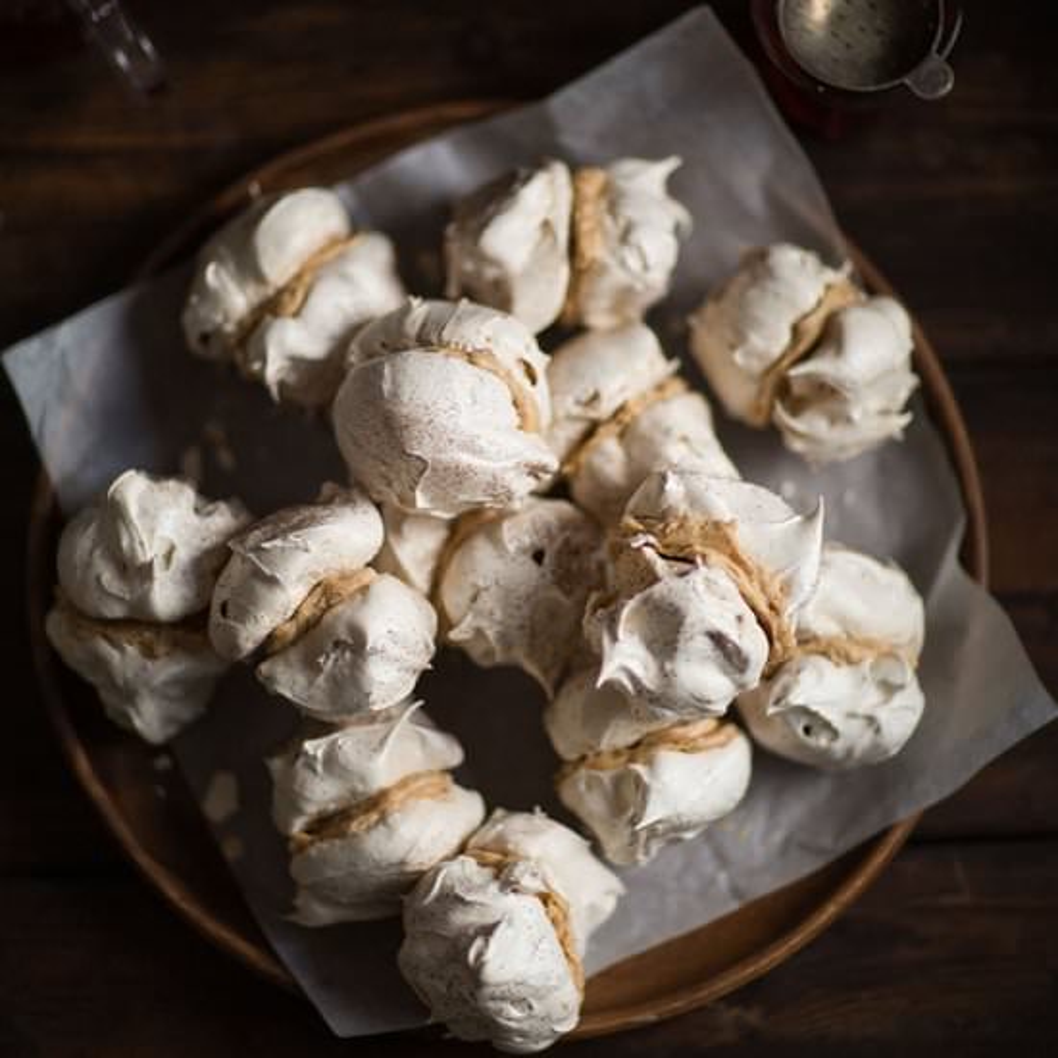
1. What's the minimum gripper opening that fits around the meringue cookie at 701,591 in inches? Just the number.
2.7
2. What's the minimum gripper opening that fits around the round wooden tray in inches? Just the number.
11.6
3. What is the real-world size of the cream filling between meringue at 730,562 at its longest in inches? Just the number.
2.3
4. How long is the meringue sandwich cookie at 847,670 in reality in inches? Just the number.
2.5
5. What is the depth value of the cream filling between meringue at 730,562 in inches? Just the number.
24.7
